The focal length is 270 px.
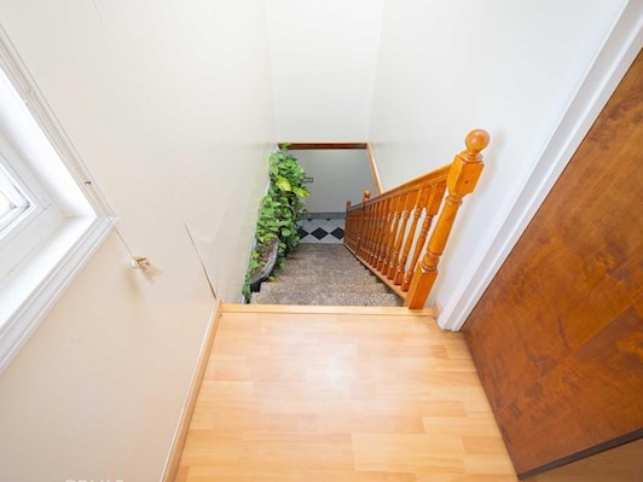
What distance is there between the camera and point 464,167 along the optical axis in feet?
3.40

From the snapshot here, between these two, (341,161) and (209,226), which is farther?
(341,161)

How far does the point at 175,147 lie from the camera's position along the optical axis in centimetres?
105

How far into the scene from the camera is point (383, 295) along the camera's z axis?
2273mm

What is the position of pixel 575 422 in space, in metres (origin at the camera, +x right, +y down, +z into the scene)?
(0.72, 0.52, 0.83)

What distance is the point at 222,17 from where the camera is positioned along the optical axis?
1.62 metres

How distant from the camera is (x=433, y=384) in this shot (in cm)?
130

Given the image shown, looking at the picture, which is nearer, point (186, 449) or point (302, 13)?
point (186, 449)

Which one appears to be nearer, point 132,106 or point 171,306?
point 132,106

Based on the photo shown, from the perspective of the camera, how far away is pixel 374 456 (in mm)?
1099

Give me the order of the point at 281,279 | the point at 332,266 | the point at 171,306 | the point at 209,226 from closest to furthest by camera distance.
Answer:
the point at 171,306
the point at 209,226
the point at 281,279
the point at 332,266

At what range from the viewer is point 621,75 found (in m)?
0.65

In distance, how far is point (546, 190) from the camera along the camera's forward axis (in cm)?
87

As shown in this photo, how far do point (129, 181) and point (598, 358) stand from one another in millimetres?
1350

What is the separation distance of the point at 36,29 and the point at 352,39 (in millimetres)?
3504

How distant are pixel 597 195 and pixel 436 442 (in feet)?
3.43

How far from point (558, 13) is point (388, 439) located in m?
1.51

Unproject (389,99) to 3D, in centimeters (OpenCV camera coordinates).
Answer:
(71, -151, 296)

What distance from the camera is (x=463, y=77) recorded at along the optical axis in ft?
4.43

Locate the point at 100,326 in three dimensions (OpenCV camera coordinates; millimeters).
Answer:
(-564, 218, 671)

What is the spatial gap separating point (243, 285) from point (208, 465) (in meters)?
1.26

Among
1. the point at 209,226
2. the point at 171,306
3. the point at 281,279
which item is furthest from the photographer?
the point at 281,279

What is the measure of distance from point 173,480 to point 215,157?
146 centimetres
